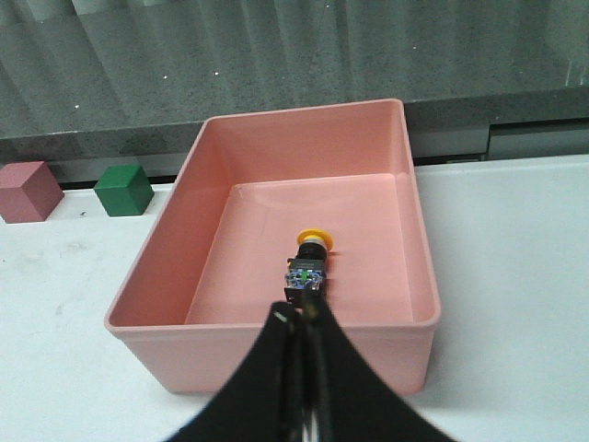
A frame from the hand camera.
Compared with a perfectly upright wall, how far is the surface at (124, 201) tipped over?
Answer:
~1 degree
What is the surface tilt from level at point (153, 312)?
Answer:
~87 degrees
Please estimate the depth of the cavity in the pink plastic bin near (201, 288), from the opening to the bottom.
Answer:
~9.8 cm
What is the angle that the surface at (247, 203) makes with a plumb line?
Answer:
~89 degrees
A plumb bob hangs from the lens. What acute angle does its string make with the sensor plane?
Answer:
~40 degrees
